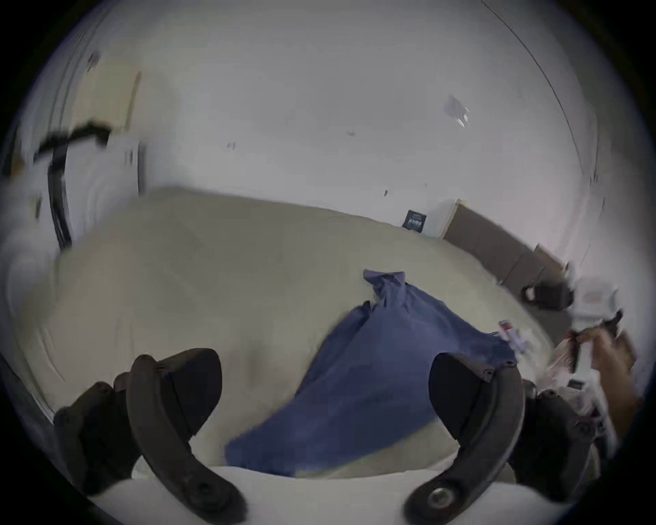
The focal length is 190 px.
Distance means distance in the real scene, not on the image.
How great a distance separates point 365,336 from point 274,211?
0.773 metres

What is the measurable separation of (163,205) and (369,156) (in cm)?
117.4

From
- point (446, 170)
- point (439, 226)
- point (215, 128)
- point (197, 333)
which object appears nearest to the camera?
point (197, 333)

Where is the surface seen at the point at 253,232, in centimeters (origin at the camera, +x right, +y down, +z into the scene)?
(-28.5, -11.7, 69.4)

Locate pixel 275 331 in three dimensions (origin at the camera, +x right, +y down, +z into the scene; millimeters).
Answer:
(-105, 136, 363)

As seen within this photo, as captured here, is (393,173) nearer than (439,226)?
Yes

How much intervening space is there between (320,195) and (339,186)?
121 mm

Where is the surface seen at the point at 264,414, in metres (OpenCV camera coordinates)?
(-0.096, 0.227, 0.224)

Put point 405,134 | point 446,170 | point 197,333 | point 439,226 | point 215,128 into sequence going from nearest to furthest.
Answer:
point 197,333 → point 215,128 → point 405,134 → point 446,170 → point 439,226

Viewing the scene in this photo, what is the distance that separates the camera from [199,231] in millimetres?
601

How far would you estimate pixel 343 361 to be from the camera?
0.328m

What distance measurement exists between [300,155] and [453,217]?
1149 mm

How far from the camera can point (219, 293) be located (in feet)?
1.308

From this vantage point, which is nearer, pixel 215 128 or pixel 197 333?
pixel 197 333

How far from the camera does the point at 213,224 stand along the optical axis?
0.673 metres

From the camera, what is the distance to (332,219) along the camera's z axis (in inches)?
39.96

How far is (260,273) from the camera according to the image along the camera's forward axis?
0.501m

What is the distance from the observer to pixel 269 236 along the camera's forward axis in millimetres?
700

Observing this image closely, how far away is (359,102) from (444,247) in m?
1.019

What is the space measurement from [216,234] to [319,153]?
0.712 m

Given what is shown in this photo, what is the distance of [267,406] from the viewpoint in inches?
9.27

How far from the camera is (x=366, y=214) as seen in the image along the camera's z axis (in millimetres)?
1213

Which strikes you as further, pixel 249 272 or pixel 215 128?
pixel 215 128
